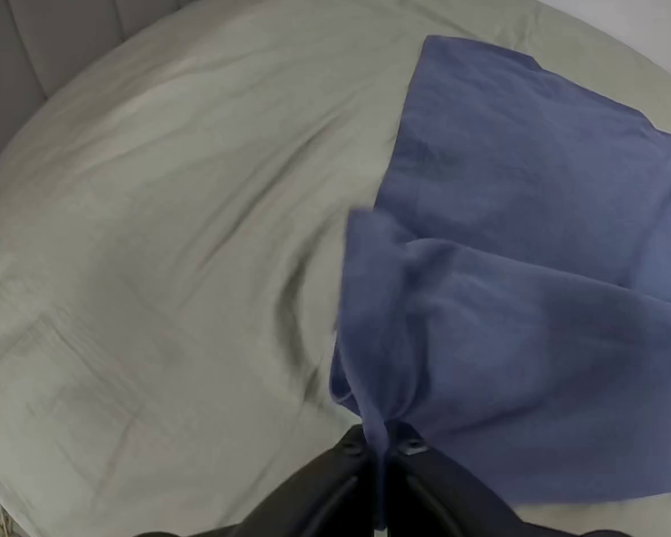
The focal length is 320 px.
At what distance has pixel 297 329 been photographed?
0.420ft

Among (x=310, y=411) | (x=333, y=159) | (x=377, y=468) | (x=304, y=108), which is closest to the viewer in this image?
(x=377, y=468)

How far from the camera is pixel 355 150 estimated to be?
0.598 ft

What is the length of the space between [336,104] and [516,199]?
0.443 feet

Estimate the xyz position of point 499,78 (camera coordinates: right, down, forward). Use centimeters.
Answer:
(14.2, -17.8, 23.9)

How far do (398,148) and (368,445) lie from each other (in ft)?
0.525

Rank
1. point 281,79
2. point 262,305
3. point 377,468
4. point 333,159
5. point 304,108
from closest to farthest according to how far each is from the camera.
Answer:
point 377,468 < point 262,305 < point 333,159 < point 304,108 < point 281,79

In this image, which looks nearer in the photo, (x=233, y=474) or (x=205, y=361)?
(x=233, y=474)

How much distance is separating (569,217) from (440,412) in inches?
5.54

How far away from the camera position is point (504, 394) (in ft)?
0.369

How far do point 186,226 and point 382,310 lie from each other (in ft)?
0.354

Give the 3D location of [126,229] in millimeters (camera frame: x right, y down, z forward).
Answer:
(-117, -23, 159)

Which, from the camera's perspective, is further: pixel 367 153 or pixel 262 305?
pixel 367 153

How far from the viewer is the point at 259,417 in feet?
0.363

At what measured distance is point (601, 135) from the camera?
20.7 cm

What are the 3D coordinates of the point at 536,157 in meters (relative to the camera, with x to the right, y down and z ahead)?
(0.134, -0.079, 0.184)

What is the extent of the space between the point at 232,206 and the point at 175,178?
0.050 meters

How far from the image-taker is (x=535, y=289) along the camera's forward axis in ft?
0.421

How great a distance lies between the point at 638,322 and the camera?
0.120m

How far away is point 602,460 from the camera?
0.316 ft

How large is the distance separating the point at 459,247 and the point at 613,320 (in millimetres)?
92

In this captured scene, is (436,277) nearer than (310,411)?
No

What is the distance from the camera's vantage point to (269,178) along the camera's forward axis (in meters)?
0.171
